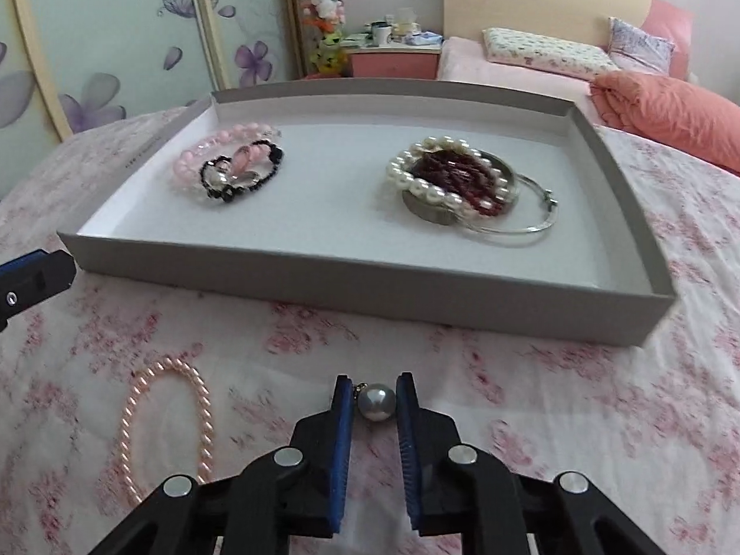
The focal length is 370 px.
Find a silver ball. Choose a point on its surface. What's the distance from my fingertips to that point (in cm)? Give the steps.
Where the fingertips would meet: pixel (378, 395), depth ≈ 12.9 cm
Silver ball: pixel (377, 400), depth ≈ 11.9 cm
Forward = object depth - fingertip depth = 11.9 - 12.9 = -1.0 cm
Right of the fingertips ≈ 0.0 cm
Down from the fingertips ≈ -0.1 cm
Straight-line distance = sqrt(forward^2 + right^2 + down^2) = sqrt((-1.0)^2 + 0.0^2 + (-0.1)^2) = 1.0 cm
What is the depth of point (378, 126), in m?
0.262
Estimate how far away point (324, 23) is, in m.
1.562
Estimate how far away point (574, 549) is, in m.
0.047
